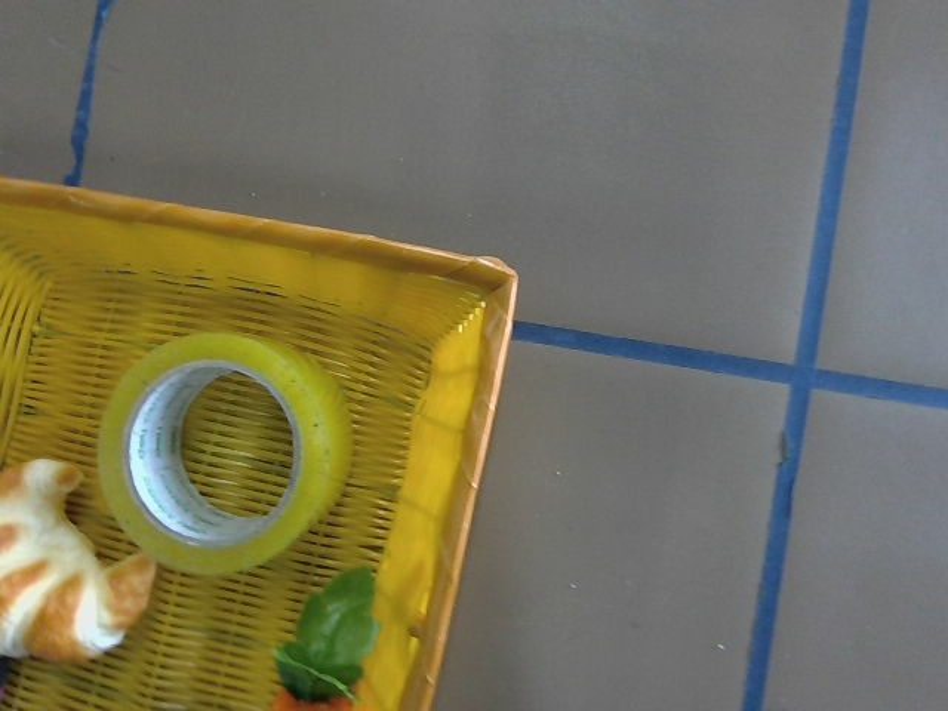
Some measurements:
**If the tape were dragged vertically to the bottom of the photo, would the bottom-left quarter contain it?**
Yes

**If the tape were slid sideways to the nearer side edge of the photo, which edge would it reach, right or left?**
Left

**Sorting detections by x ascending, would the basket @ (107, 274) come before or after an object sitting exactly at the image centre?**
Before

